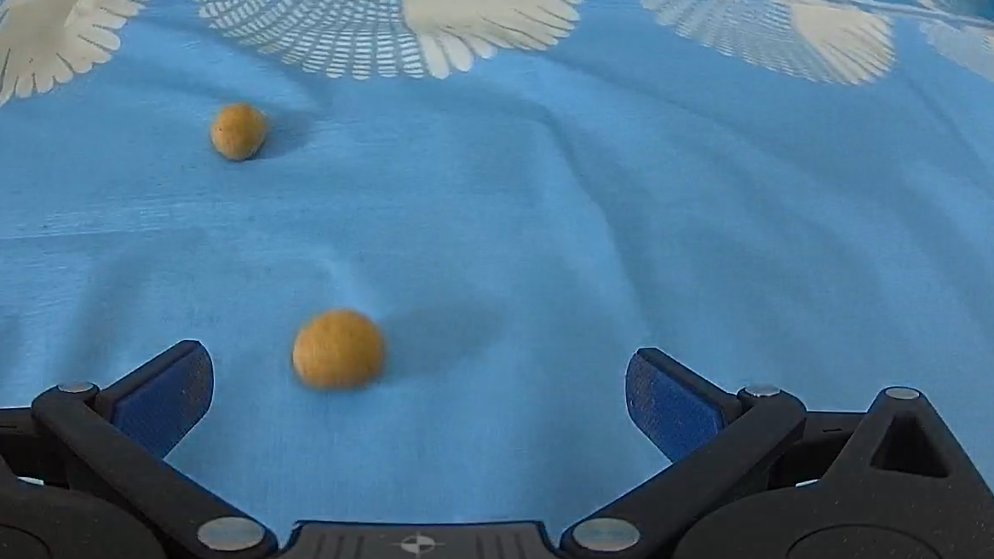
Question: Would the yellow-brown round fruit at x=339, y=349 go between two walls 0.54in apart? Yes or no?
Answer: No.

